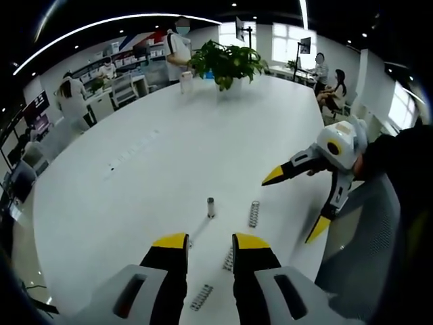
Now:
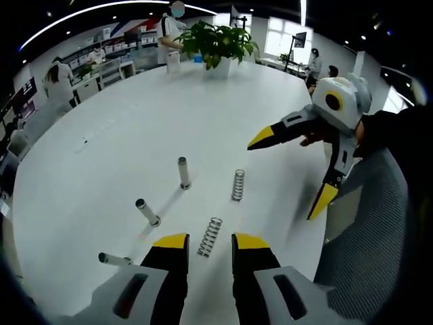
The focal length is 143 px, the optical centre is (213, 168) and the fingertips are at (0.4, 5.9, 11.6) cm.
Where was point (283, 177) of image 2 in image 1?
[291, 204]
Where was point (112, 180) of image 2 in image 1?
[144, 209]
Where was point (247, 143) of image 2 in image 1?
[262, 180]
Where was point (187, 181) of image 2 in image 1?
[213, 212]
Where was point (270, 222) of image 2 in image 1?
[278, 244]
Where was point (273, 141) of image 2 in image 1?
[283, 178]
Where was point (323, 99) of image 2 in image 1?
[325, 144]
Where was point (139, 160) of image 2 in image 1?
[167, 191]
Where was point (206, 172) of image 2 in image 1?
[227, 201]
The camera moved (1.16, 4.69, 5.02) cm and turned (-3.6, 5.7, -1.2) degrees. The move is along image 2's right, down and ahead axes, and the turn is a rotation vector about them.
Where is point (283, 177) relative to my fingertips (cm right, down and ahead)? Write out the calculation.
Match in image 1: (291, 204)
Lens distortion: too large to triangulate
Depth by eye ~ 24.2 cm
Right of the camera ~ 12.9 cm
Down from the camera ~ 1.6 cm
From the fingertips = (right, down, depth) - fingertips = (12.9, 1.6, 24.2) - (0.4, 5.9, 11.6) = (12.5, -4.3, 12.6) cm
Would the fingertips close on that exact spot? no
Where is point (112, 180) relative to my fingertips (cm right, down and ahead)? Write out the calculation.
Match in image 1: (144, 209)
Lens distortion: too large to triangulate
Depth by eye ~ 21.5 cm
Right of the camera ~ -18.3 cm
Down from the camera ~ 2.2 cm
From the fingertips = (right, down, depth) - fingertips = (-18.3, 2.2, 21.5) - (0.4, 5.9, 11.6) = (-18.7, -3.7, 9.9) cm
Would the fingertips close on that exact spot? no
